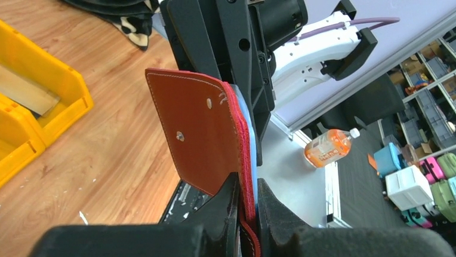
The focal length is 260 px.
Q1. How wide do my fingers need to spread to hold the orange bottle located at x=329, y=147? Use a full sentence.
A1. In reality, the orange bottle located at x=329, y=147 is 4.1 inches wide.

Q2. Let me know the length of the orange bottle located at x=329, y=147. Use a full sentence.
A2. The length of the orange bottle located at x=329, y=147 is about 8.1 inches.

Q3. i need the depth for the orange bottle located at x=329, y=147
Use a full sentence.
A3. In camera coordinates, the orange bottle located at x=329, y=147 has a depth of 35.4 inches.

